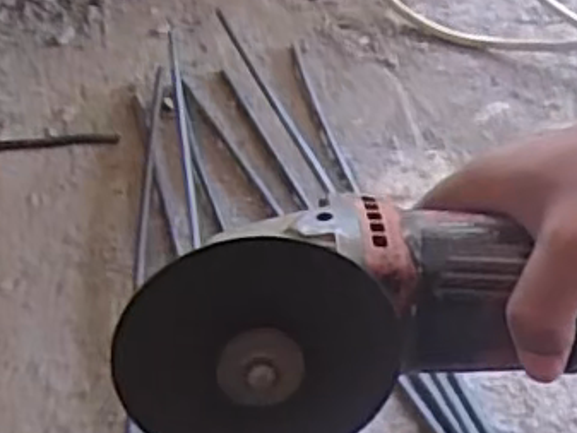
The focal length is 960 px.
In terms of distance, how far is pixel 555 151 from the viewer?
0.356 meters

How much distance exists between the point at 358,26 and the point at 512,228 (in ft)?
1.543

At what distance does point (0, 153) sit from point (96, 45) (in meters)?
0.144

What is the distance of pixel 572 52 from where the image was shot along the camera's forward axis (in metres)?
0.731

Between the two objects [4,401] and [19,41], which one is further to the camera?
[19,41]

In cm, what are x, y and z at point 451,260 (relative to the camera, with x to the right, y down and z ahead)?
(6.1, 1.7, 35.4)

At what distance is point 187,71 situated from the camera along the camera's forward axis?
805mm

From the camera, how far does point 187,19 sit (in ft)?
2.835

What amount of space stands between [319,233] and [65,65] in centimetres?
51.8

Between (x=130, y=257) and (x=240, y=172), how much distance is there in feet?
0.329

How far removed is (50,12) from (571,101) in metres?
0.475

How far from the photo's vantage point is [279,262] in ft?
1.054

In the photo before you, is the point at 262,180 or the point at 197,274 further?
the point at 262,180

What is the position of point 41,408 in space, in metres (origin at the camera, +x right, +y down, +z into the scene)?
(-0.142, 0.111, 0.577)

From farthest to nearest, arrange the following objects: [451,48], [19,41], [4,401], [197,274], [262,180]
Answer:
1. [19,41]
2. [451,48]
3. [262,180]
4. [4,401]
5. [197,274]

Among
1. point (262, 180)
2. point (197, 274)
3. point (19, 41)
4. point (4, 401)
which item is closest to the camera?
point (197, 274)

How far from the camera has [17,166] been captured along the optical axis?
0.733m

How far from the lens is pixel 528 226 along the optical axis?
36.2 cm

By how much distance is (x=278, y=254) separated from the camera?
319 mm

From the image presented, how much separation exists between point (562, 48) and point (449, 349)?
0.444 meters

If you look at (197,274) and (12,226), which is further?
(12,226)

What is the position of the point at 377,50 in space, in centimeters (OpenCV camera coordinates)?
(7.3, -13.6, 77.7)

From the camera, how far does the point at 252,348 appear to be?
328 mm
